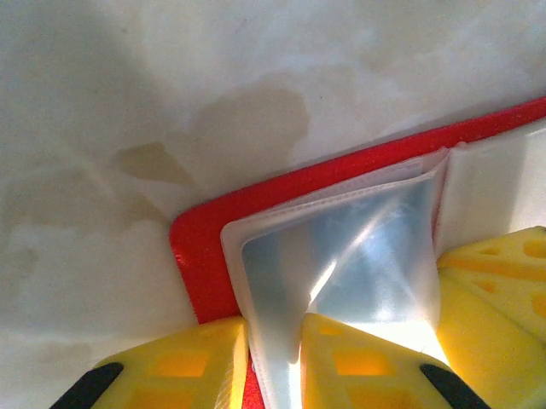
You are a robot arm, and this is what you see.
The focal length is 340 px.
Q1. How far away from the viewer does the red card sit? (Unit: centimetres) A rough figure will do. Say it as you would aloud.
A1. seven centimetres

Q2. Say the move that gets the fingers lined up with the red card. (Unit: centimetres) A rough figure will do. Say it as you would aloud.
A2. left: two centimetres, up: three centimetres

